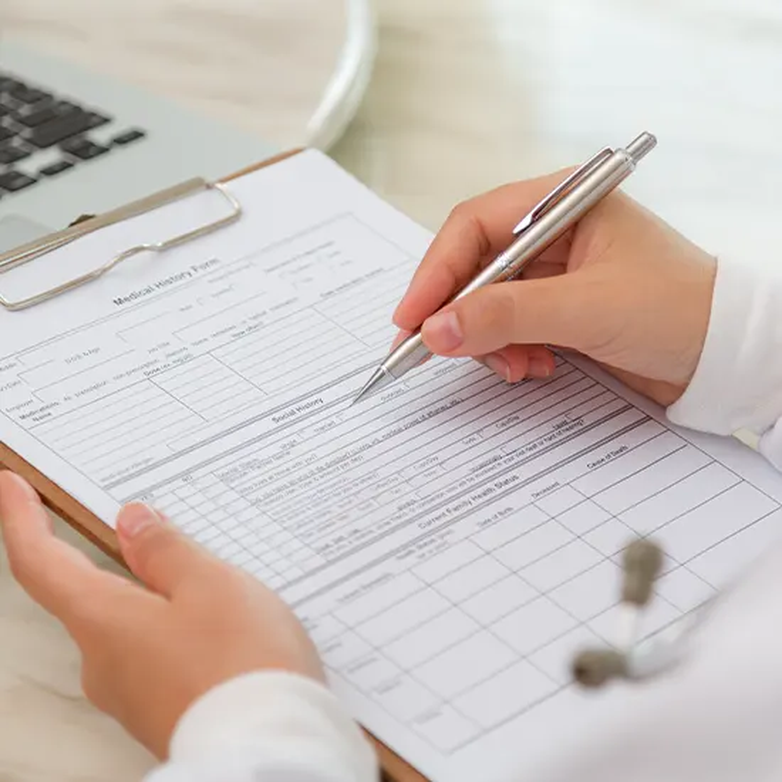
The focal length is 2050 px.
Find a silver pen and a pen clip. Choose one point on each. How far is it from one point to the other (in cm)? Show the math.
Silver pen: pixel (529, 242), depth ≈ 65.8 cm
Pen clip: pixel (562, 191), depth ≈ 66.4 cm
Offset in the image plane ≈ 2.0 cm
Depth offset = 66.4 - 65.8 = 0.6 cm
Straight-line distance = sqrt(offset in the image plane^2 + depth offset^2) = sqrt(2.0^2 + 0.6^2) = 2.1 cm
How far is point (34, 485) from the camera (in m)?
0.608
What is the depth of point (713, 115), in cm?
89.9
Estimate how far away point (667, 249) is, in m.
0.662
